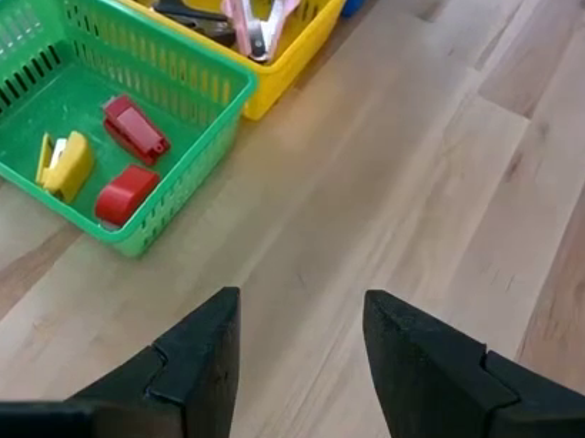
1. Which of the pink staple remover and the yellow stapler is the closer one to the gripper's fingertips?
The yellow stapler.
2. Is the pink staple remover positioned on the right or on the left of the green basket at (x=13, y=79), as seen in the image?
Right.
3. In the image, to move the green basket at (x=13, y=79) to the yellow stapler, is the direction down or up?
Down.
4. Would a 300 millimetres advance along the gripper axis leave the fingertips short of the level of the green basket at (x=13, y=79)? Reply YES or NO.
NO.
